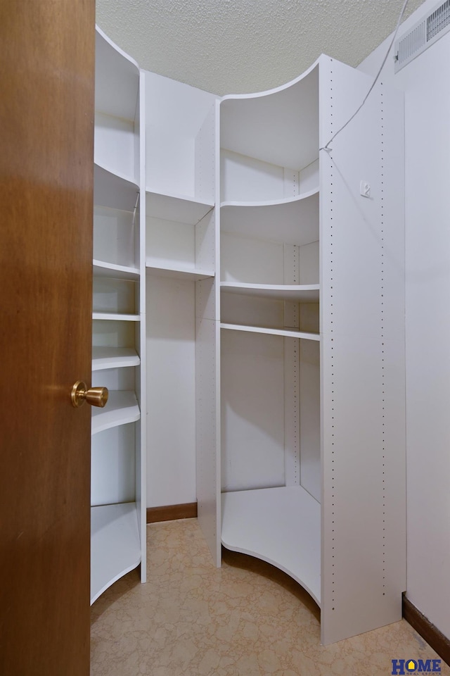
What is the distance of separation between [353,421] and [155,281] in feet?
4.17

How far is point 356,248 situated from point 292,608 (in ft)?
4.90

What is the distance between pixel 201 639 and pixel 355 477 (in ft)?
2.74

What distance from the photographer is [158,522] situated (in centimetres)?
190

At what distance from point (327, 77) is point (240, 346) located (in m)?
1.33

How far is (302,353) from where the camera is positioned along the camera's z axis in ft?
6.78

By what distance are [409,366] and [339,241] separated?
1.98ft

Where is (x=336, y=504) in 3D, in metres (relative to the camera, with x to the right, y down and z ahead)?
(0.42, 0.62, 1.22)

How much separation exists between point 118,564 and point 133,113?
216 centimetres

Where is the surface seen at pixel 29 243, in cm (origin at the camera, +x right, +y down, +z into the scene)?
(-31, -15, 52)

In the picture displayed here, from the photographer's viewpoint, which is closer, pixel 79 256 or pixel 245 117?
pixel 79 256

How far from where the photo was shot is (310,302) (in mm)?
1975

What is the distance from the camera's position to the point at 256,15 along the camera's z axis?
141 centimetres

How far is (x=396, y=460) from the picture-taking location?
4.40ft

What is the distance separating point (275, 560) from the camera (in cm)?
143

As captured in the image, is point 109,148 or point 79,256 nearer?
point 79,256

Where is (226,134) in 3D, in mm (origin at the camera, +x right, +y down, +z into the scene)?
(6, -1102, 1766)

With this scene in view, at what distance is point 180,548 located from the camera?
170 centimetres

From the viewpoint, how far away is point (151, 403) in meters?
1.88

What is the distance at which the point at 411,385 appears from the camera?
4.43 feet

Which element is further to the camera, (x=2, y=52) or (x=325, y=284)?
(x=325, y=284)

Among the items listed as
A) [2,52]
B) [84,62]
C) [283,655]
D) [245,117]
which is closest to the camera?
[2,52]

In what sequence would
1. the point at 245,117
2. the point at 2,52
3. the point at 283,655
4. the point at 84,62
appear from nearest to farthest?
the point at 2,52
the point at 84,62
the point at 283,655
the point at 245,117
